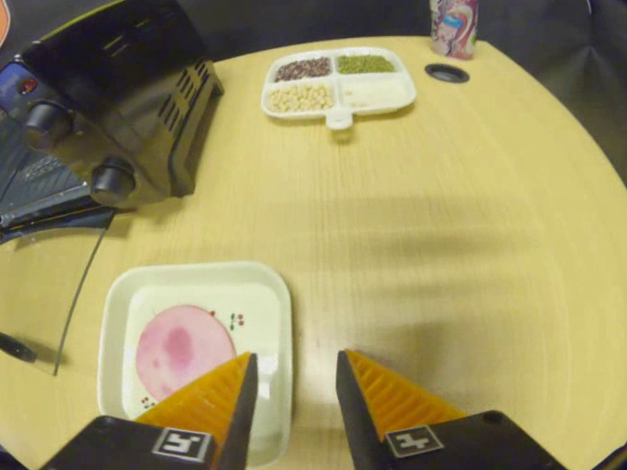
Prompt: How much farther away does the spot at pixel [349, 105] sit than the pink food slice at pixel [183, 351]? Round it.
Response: Looks like 0.08 m.

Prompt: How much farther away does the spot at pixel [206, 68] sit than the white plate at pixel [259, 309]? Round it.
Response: Looks like 0.10 m.

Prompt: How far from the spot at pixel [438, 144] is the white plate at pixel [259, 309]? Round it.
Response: approx 0.21 m

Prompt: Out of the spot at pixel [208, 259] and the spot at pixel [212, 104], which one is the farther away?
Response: The farther one is the spot at pixel [212, 104].

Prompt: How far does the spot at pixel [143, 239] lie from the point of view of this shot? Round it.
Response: Maybe 0.24 m.

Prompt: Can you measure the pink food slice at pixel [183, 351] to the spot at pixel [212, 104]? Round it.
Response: Roughly 0.32 m.

